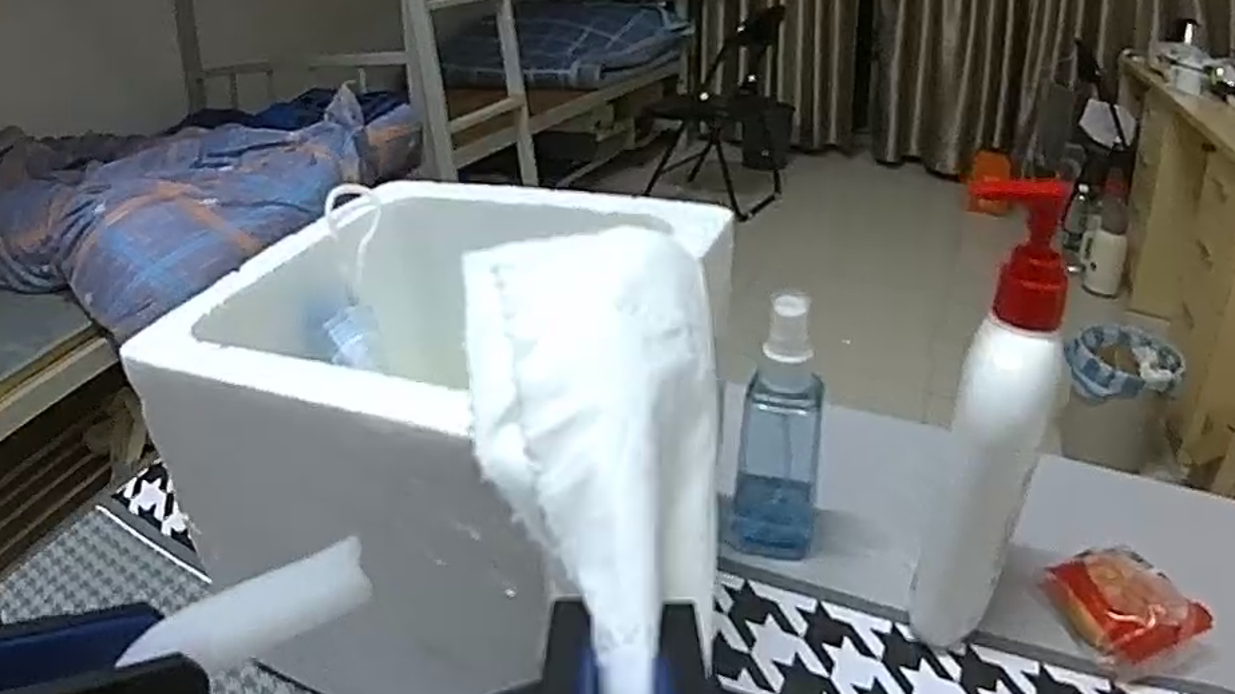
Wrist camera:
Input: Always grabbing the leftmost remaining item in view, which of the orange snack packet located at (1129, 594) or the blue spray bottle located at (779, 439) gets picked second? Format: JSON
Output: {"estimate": "the orange snack packet"}
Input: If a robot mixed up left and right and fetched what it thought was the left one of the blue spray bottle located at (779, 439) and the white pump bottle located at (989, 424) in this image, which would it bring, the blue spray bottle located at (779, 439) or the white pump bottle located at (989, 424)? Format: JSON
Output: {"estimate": "the white pump bottle"}
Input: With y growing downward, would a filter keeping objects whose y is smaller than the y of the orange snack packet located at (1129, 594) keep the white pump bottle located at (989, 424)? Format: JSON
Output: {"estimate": "yes"}
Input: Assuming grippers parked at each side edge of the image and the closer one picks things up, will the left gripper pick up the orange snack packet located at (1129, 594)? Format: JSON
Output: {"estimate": "no"}
